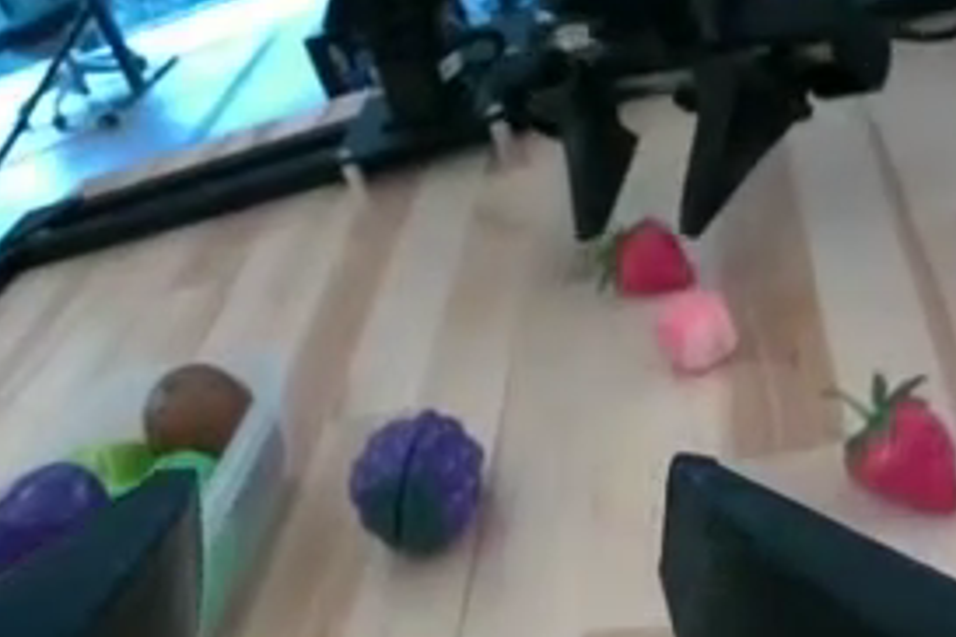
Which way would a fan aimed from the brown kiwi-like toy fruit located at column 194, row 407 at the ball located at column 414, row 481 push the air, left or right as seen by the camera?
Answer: right
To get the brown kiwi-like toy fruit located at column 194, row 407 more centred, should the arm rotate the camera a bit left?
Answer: yes
